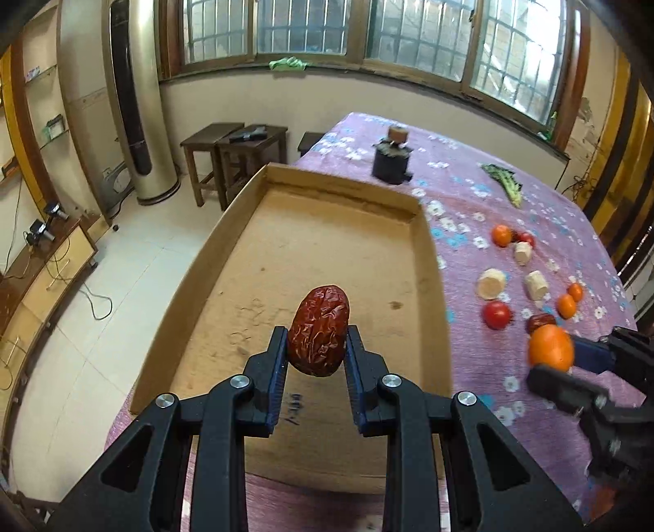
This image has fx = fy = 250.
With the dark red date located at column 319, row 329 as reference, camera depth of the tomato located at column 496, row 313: farther.
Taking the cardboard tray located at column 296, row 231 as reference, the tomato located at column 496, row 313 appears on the right side in the photo.
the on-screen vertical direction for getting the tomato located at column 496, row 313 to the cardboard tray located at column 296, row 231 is up
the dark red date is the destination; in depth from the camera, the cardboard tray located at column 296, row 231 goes closer
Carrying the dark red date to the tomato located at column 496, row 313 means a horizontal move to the right in the frame.
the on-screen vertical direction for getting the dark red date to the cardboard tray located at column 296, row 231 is up
